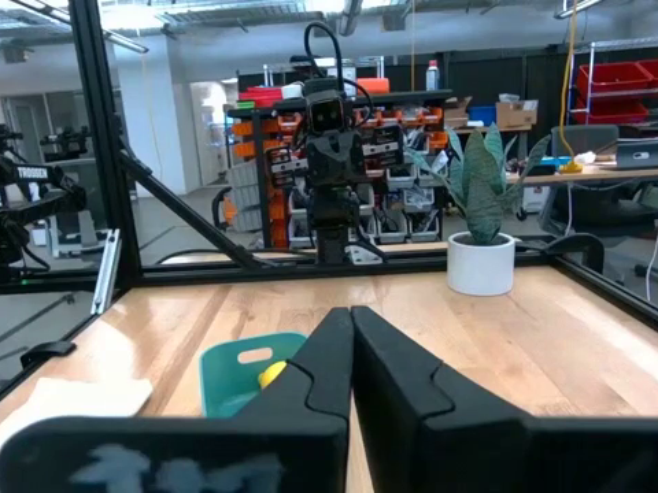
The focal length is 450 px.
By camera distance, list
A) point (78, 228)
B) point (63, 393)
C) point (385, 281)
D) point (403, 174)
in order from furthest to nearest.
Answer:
point (78, 228) → point (403, 174) → point (385, 281) → point (63, 393)

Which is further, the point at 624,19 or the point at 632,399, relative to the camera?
the point at 624,19

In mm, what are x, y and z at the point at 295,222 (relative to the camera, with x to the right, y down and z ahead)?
(-199, -140, 2599)

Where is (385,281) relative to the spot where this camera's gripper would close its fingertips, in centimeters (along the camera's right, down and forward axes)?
(8.7, 3.8, 61.8)

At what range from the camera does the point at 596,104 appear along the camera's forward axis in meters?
3.803

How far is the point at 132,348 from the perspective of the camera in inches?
21.26

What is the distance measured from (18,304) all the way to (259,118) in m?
2.093

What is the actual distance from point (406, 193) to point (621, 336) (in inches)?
72.50

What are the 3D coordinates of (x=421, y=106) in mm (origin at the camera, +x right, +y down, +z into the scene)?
(467, -713, 2284)

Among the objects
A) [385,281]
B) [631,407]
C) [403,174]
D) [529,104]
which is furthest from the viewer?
[529,104]

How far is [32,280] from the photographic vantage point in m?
0.776

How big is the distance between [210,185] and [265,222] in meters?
2.898

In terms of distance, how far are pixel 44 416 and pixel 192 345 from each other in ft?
0.586

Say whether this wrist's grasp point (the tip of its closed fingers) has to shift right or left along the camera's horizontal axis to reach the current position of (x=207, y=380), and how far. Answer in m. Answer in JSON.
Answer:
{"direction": "left", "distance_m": 0.114}

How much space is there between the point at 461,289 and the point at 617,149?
2161 mm

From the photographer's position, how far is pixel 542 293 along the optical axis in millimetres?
643

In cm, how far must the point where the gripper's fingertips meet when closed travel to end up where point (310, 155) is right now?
48.8

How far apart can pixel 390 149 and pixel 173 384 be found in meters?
0.397

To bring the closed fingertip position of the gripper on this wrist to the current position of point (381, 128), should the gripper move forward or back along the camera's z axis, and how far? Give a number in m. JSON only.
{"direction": "forward", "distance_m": 0.484}

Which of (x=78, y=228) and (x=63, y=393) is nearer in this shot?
(x=63, y=393)

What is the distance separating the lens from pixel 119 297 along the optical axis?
72.0cm

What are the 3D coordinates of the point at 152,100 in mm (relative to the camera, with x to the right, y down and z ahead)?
(-1978, -1638, 4879)

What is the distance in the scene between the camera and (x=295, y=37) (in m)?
4.855

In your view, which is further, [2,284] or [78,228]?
[78,228]

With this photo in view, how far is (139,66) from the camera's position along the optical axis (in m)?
4.796

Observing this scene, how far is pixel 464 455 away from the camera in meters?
0.046

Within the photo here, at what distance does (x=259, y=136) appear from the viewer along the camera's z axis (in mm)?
2533
